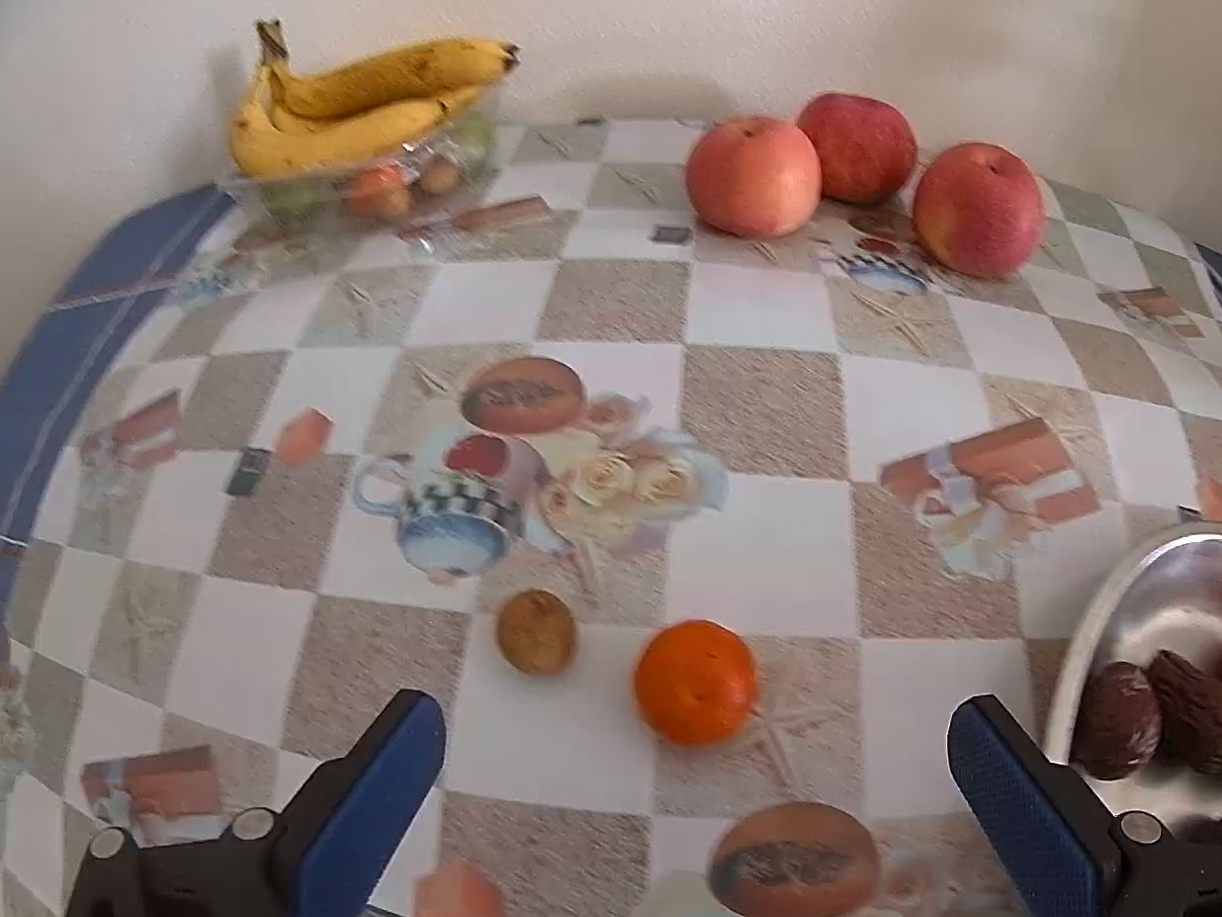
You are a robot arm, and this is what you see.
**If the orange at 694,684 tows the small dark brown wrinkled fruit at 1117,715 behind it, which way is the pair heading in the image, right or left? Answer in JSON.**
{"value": "left"}

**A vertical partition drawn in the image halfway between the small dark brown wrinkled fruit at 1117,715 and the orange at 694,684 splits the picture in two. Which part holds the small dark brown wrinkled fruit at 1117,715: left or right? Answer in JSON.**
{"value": "right"}

